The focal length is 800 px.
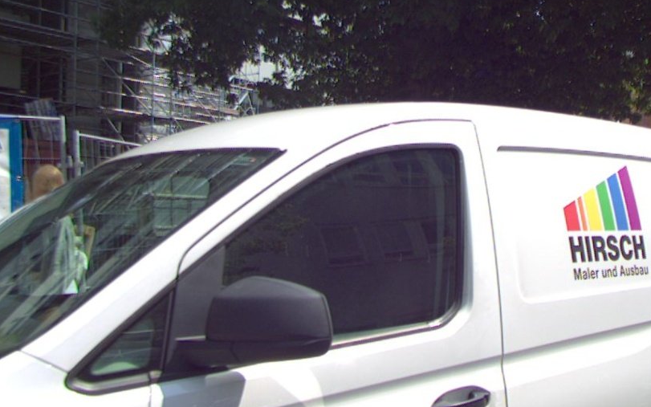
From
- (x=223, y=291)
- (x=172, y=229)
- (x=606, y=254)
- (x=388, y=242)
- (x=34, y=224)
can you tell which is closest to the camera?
(x=172, y=229)

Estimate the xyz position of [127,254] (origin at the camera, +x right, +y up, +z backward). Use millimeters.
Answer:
(-436, -111, -1820)

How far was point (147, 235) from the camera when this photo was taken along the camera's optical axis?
74.5 inches

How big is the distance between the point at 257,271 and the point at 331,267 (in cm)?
59

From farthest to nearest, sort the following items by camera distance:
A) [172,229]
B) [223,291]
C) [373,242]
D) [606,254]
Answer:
[223,291] > [606,254] > [373,242] > [172,229]

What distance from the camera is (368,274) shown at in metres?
2.83

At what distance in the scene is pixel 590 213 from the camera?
2754mm

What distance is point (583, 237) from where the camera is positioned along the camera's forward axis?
2.62 m

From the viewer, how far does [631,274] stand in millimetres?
2807

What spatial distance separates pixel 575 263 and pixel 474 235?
1.70ft

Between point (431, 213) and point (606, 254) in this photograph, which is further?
point (606, 254)

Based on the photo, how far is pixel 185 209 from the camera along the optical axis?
6.40 ft

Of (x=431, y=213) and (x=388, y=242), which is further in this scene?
(x=431, y=213)

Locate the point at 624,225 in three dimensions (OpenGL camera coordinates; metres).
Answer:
(1.11, -0.08, -2.85)

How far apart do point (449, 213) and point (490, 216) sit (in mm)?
136

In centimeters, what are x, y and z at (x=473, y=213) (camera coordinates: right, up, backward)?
(44, -3, -232)

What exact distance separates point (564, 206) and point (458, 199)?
0.49 meters

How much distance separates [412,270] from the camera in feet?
8.40

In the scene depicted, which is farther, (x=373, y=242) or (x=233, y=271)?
(x=233, y=271)

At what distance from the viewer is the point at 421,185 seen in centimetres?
246

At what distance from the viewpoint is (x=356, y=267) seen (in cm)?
300

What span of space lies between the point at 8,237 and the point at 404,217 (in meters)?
1.43

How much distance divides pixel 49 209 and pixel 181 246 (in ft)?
4.14
